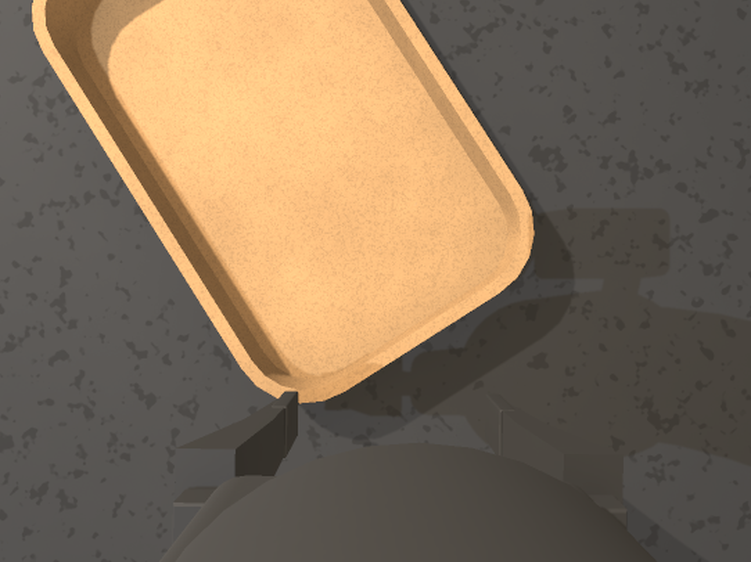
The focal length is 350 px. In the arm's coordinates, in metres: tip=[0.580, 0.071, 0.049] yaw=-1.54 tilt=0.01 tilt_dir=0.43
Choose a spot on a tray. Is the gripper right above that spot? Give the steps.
Tray: at (287, 147)
Going straight down, the gripper lands at: (390, 395)
Error right in the picture ≈ -0.050 m
Error up in the picture ≈ 0.118 m
Picture right, in the arm's axes = (cos(yaw), sin(yaw)) = (cos(-1.54), sin(-1.54)) = (0.031, -1.000)
Picture up, in the arm's axes = (-sin(yaw), cos(yaw)) = (1.000, 0.031)
Move = error right × picture right + error up × picture up = -0.050 × (0.031, -1.000) + 0.118 × (1.000, 0.031) = (0.116, 0.054) m
Target = tip + move = (0.580, 0.071) + (0.116, 0.054) = (0.696, 0.125) m
Distance to move = √(0.116² + 0.054²) = 0.128 m
Lined up (within 0.02 m)? 0.128 ≥ 0.02, so no
